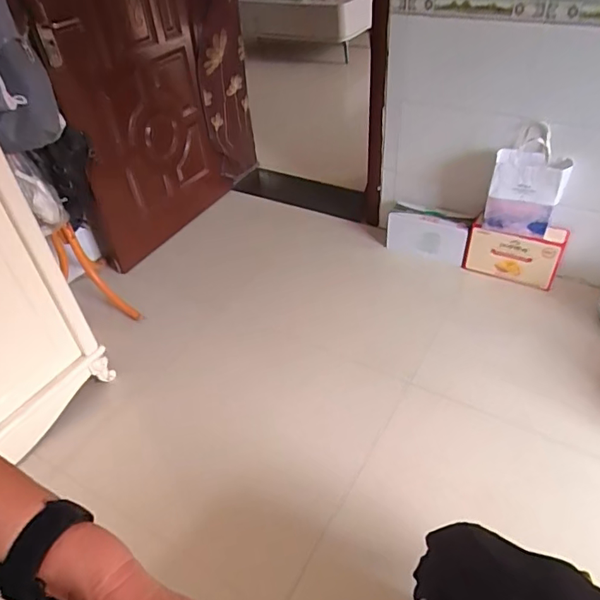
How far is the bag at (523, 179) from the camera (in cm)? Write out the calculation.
Edge pixels: (542, 121), (517, 234)
Actual span ~ 41.2 cm
Span in pixels = sqrt((542 - 517)**2 + (234 - 121)**2) = 116 px
Focal length ~ 500 px
Distance from the camera = focal length * actual span / span in pixels = 500 * 41.2 / 116 = 177.6 cm
